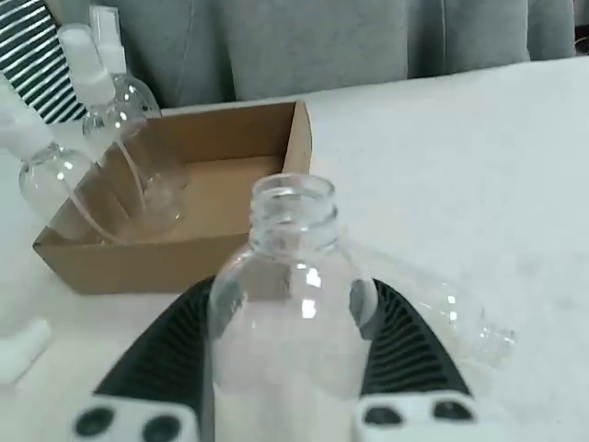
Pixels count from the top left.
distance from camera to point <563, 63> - 41.1 cm
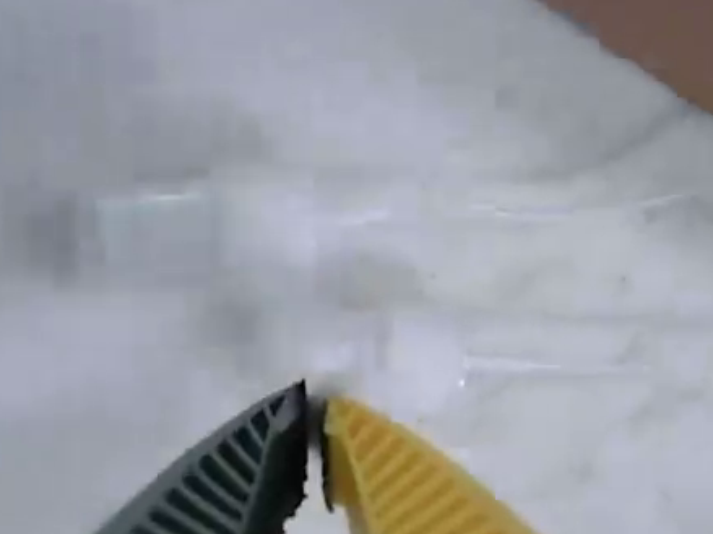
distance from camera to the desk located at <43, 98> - 14.6 cm
